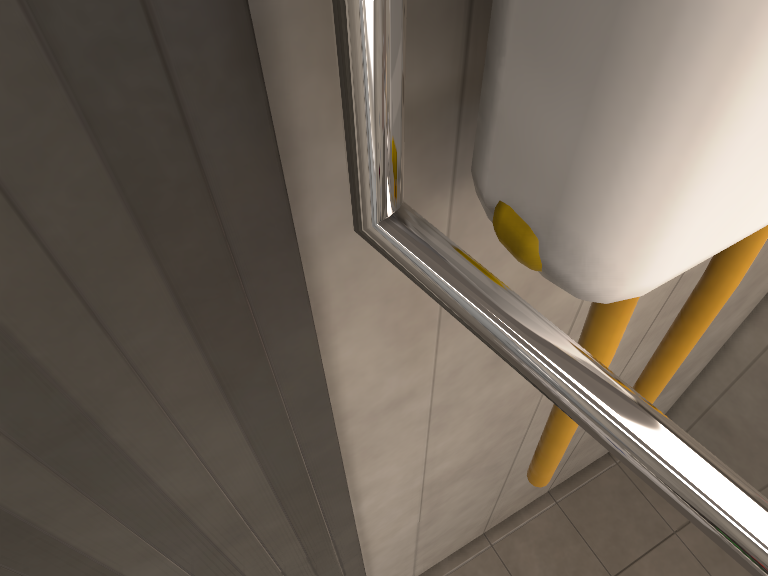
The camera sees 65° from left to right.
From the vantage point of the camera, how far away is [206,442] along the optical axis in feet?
1.993

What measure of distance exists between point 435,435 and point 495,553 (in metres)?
1.286

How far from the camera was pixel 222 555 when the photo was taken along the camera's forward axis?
856mm

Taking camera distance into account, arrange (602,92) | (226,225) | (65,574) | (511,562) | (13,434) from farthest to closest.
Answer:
(511,562), (65,574), (13,434), (226,225), (602,92)

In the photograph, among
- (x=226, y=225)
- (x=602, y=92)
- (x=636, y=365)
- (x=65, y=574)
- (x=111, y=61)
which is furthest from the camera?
(x=636, y=365)

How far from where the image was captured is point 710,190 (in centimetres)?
29.6

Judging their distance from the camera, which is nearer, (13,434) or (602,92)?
(602,92)

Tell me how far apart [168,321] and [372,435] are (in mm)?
567

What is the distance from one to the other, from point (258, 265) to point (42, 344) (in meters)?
0.154

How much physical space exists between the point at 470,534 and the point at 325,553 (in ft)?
3.620

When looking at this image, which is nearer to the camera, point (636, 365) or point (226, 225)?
point (226, 225)

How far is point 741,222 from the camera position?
1.166 feet

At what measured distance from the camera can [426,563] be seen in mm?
2045

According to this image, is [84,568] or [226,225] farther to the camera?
[84,568]

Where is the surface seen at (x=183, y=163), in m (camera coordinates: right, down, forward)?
(-0.119, -0.074, 0.360)

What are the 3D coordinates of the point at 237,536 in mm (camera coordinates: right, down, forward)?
(-202, 343, 834)

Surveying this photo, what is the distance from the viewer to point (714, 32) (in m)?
0.227

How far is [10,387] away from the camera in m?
0.416

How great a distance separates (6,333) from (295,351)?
0.248m

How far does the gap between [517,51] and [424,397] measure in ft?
2.346

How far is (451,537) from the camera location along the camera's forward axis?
194.2 cm

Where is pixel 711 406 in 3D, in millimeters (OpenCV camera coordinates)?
(1187, 430, 2194)

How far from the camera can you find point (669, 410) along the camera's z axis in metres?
2.420
